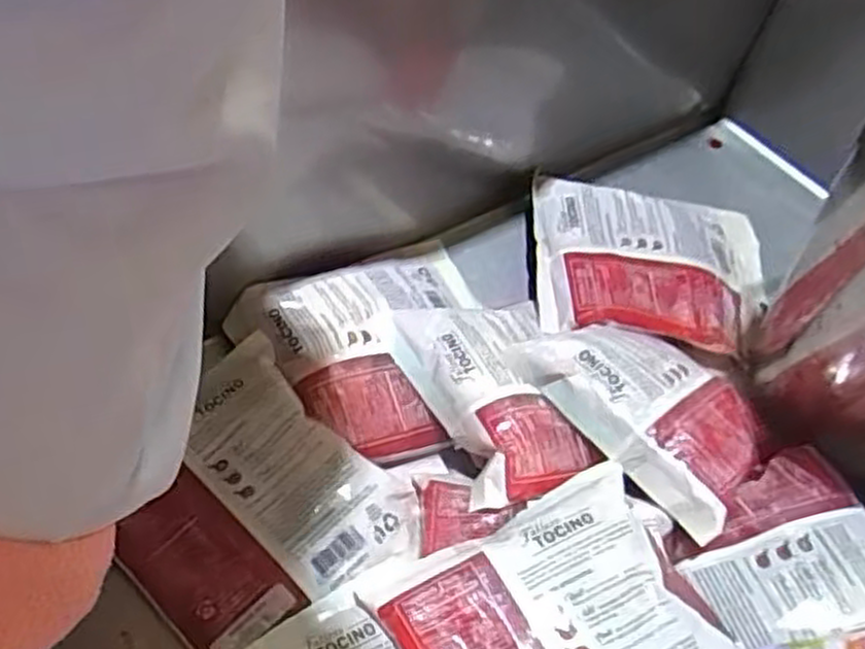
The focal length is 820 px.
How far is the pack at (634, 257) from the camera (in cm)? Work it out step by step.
Edges: (534, 252), (764, 285)
Physical size ≈ 15.5 cm
Apparent size = √((764 - 534)² + (285 - 252)²) = 232 px
Distance = focal length · physical size / apparent size = 820 · 15.5 / 232 = 54.8 cm
